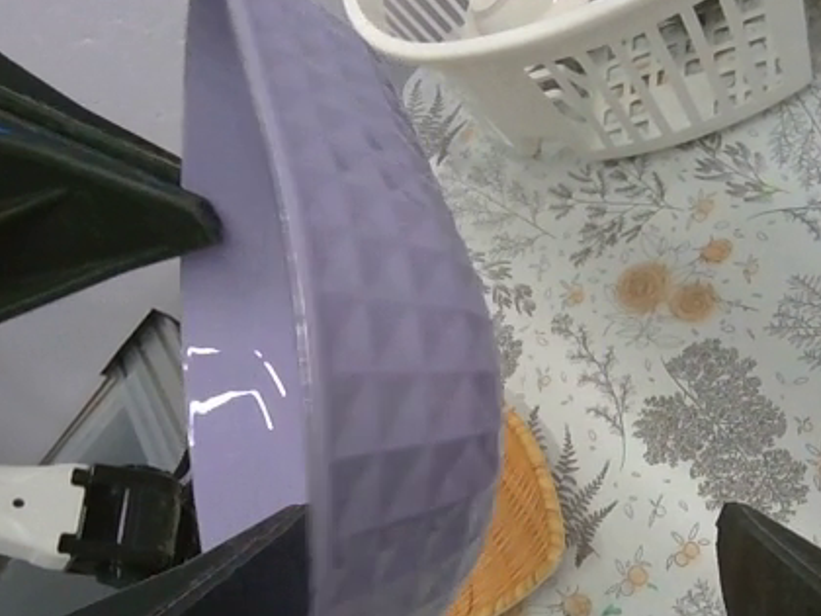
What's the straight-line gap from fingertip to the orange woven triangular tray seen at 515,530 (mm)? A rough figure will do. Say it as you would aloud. Three hundred forty-nine millimetres
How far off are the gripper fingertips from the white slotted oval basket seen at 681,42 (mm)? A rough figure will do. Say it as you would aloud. Four hundred five millimetres
